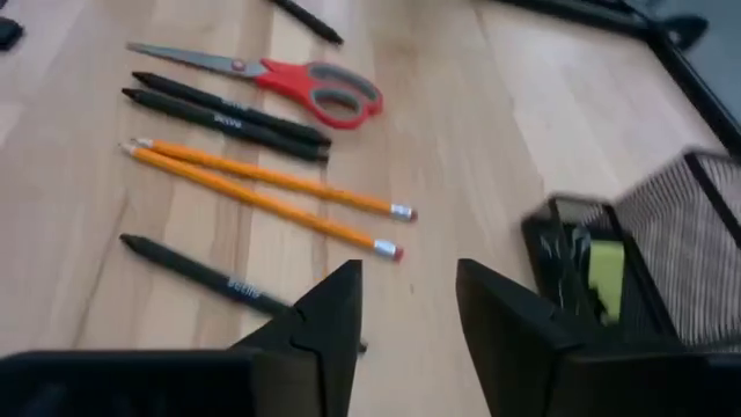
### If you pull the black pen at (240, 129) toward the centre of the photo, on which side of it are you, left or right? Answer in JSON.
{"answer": "right"}

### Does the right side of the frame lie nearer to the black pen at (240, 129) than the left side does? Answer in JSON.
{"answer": "no"}

